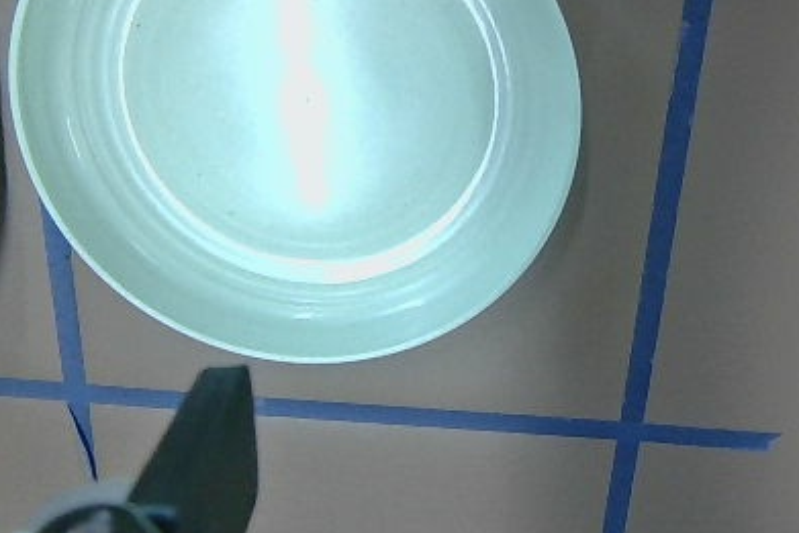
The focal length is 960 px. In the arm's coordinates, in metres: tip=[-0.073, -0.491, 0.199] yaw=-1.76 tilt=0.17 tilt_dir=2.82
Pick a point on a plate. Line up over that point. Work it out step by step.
Plate: at (297, 86)
Spot straight below the gripper: (525, 72)
Error right in the image ≈ -0.082 m
Error up in the image ≈ -0.007 m
Image right, in the arm's axes = (cos(yaw), sin(yaw)) = (cos(-1.76), sin(-1.76)) = (-0.188, -0.982)
Image up, in the arm's axes = (-sin(yaw), cos(yaw)) = (0.982, -0.188)
Move = error right × image right + error up × image up = -0.082 × (-0.188, -0.982) + (-0.007) × (0.982, -0.188) = (0.009, 0.082) m
Goal = tip + move = (-0.073, -0.491) + (0.009, 0.082) = (-0.064, -0.409) m
Length of the move = √(0.009² + 0.082²) = 0.082 m
Already lined up (within 0.02 m)? 0.082 ≥ 0.02, so no
